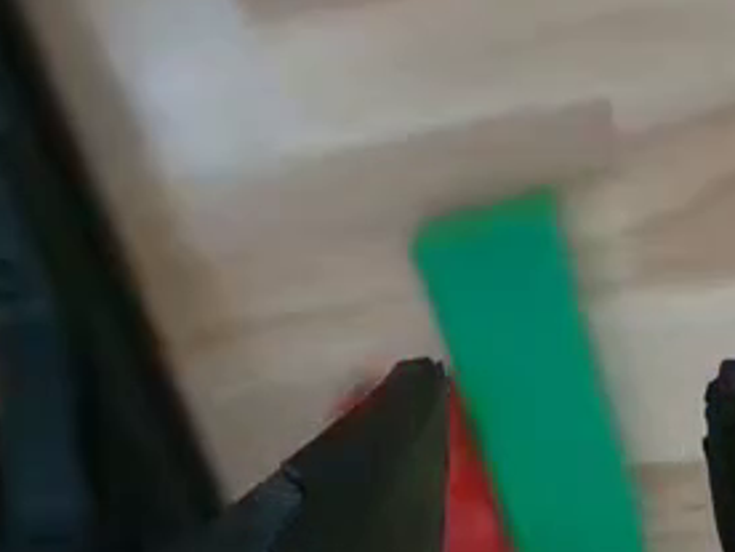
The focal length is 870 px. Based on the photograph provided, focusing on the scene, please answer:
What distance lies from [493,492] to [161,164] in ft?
0.34

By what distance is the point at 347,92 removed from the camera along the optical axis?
17.8cm

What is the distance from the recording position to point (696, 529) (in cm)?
20.0

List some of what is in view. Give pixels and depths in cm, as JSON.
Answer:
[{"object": "green block", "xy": [528, 380], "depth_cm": 17.8}, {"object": "red block", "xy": [467, 532], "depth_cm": 19.6}]

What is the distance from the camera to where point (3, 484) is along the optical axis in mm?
186

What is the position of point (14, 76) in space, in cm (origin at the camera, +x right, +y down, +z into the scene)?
(-6.9, -4.0, 18.1)

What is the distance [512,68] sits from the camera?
166 mm

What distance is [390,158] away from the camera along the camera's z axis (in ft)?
0.59

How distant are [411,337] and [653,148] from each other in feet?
0.23

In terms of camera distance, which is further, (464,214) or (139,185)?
(139,185)

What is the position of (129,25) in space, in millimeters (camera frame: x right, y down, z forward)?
(-48, -52, 184)

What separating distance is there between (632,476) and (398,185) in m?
0.09

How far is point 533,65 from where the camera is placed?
6.49 inches

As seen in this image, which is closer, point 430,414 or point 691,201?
point 430,414

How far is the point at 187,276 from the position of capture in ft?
0.68

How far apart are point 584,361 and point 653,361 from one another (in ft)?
0.07

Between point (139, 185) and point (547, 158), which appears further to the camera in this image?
point (139, 185)

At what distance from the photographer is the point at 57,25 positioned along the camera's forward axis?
0.19 m
